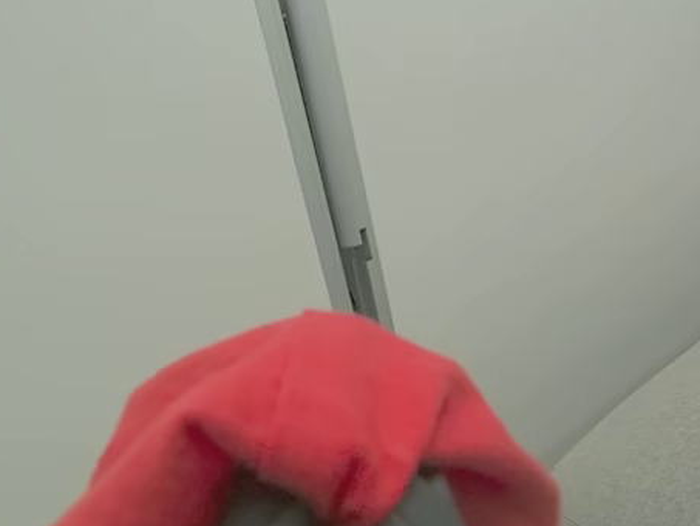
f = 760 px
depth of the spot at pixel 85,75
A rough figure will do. It's roughly 584 millimeters from the lens.
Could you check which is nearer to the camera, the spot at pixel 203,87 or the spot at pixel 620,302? The closer one is the spot at pixel 203,87.
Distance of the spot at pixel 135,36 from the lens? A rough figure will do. I'd say 606 millimeters.
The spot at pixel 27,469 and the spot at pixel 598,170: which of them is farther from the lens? The spot at pixel 598,170, it's more distant.
